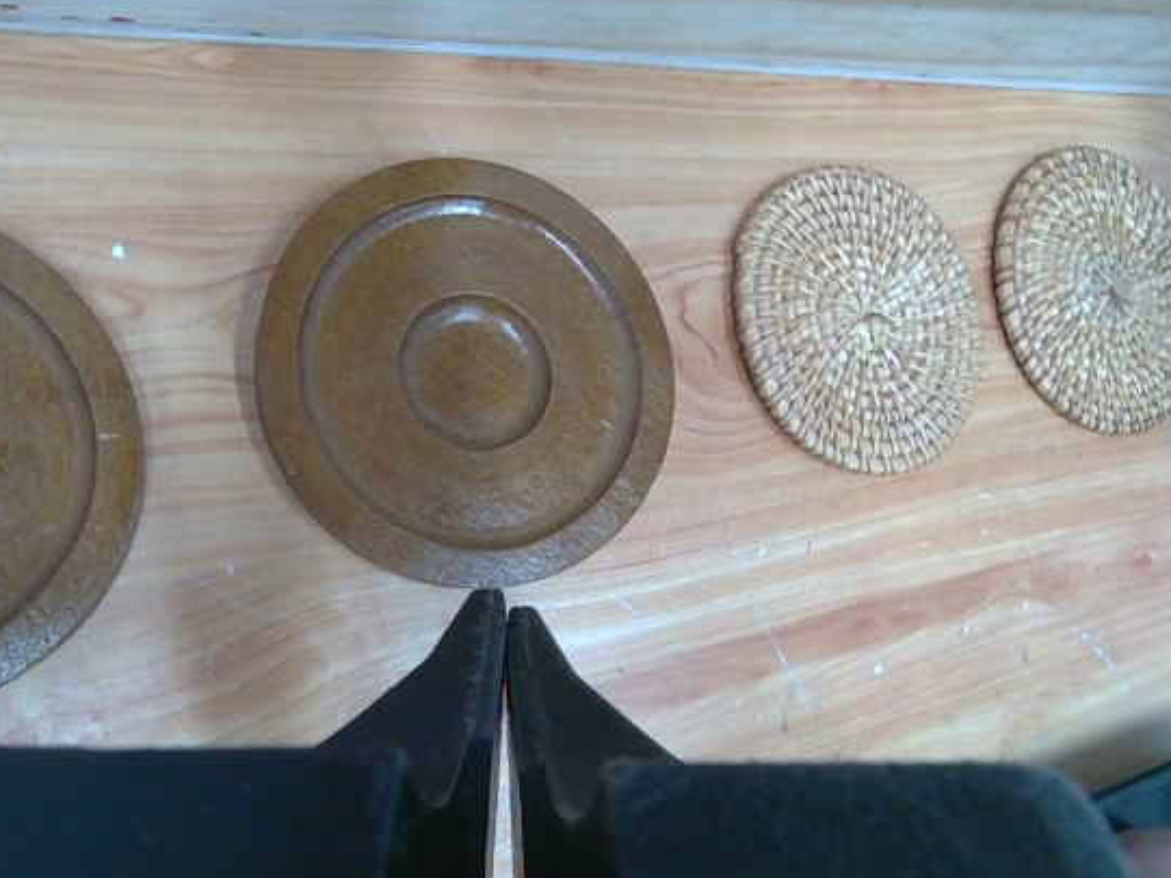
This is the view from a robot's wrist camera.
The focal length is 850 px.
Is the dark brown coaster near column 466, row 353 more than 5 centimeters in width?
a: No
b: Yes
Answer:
b
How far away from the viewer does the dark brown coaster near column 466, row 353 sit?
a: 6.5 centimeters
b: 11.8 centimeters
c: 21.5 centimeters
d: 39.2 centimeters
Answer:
c
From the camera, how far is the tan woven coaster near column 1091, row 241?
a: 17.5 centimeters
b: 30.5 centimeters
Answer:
b
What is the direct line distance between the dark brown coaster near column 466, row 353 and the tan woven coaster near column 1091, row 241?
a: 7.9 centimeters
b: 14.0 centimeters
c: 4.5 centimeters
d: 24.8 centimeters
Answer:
d
